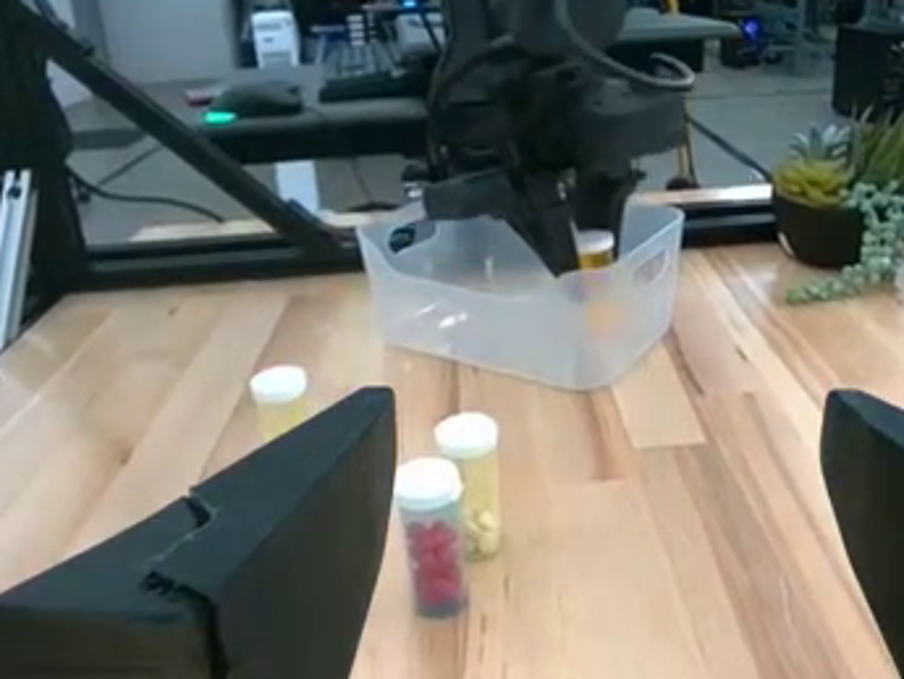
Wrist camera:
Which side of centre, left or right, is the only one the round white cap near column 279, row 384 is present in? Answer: left
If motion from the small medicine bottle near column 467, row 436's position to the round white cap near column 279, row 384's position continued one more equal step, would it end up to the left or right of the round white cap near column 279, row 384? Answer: left
